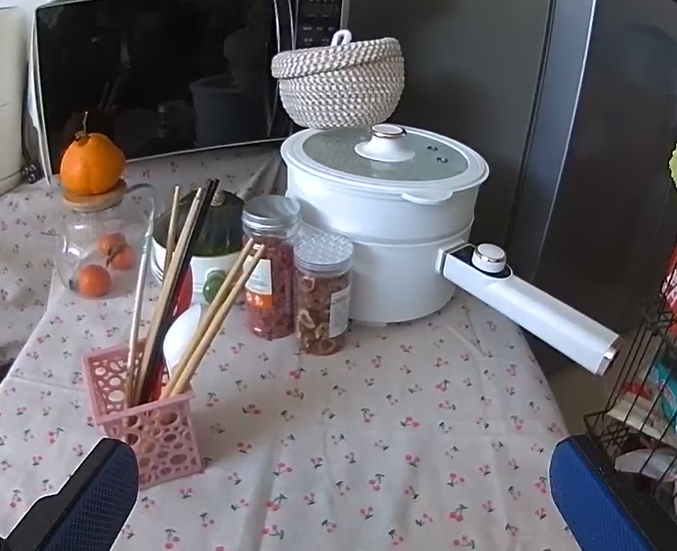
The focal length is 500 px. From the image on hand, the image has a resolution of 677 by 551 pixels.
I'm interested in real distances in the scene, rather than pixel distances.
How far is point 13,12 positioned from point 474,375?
2.602ft

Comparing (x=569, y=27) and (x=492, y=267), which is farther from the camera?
(x=569, y=27)

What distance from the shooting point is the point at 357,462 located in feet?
1.337

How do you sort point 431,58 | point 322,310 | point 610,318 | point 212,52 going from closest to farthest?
1. point 322,310
2. point 212,52
3. point 431,58
4. point 610,318

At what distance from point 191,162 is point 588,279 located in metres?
0.698

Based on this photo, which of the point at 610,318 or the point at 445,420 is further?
the point at 610,318

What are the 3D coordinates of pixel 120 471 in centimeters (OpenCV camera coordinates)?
(-4.8, 4.3, 9.6)

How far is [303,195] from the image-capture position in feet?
1.659

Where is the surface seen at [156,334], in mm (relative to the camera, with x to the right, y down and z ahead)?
(-138, 43, 356)

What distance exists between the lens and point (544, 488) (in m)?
0.382

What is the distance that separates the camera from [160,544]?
1.053ft

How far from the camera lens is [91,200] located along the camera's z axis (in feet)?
1.724

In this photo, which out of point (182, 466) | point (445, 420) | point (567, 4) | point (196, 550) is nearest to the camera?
point (196, 550)

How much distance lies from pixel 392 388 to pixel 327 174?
220 mm

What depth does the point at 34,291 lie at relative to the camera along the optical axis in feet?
2.228

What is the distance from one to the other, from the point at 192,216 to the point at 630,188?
729mm

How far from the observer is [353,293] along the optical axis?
1.727 feet

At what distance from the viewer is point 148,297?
0.581 m

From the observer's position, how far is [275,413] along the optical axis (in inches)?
17.67

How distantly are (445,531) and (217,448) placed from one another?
0.678ft

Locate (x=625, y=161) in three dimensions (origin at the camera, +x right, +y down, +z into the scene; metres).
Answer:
(0.459, -0.189, 0.688)

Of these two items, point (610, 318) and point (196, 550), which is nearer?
point (196, 550)

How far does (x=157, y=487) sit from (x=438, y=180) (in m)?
0.387
